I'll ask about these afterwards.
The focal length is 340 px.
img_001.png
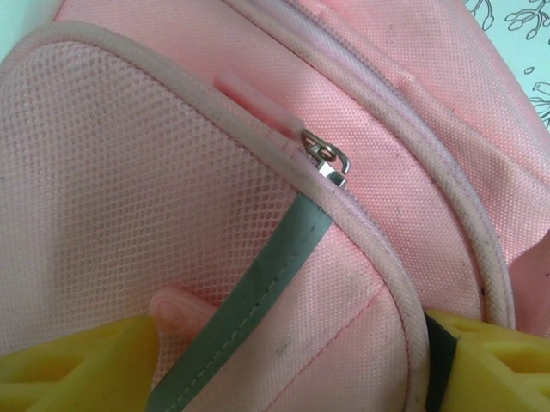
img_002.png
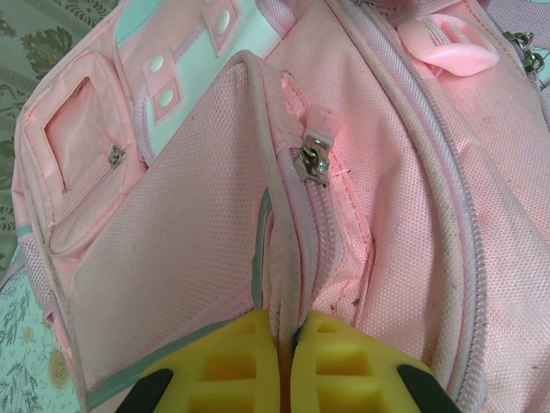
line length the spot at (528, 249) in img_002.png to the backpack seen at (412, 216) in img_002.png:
3.5 centimeters
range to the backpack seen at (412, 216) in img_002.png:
9.8 centimeters
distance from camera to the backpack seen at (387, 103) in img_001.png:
8.6 centimeters
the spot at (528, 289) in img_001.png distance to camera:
8.8 centimeters
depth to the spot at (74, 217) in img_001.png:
9.2 centimeters
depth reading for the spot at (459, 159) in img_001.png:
8.7 centimeters
